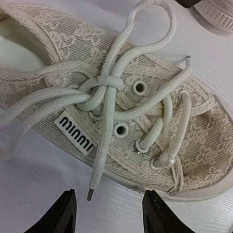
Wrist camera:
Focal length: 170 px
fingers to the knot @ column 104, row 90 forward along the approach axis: 12 millimeters
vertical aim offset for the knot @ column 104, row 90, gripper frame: 64 millimeters up
